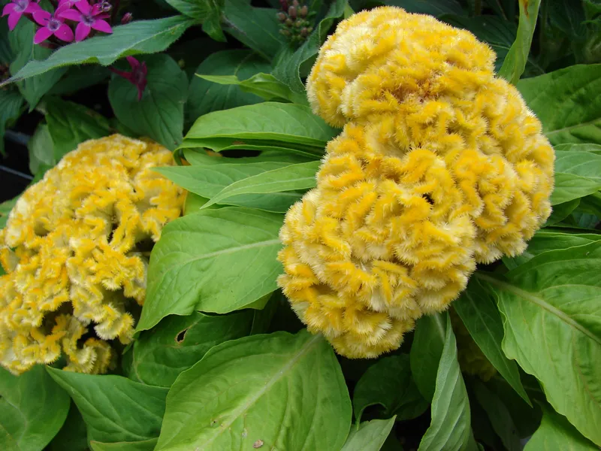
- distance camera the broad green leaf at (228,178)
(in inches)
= 9.6
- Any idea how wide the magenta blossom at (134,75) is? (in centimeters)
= 1.1
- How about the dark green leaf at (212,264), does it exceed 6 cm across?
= nope
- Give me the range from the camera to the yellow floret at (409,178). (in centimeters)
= 19.4
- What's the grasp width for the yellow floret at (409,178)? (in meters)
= 0.068
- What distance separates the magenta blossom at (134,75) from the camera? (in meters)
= 0.288
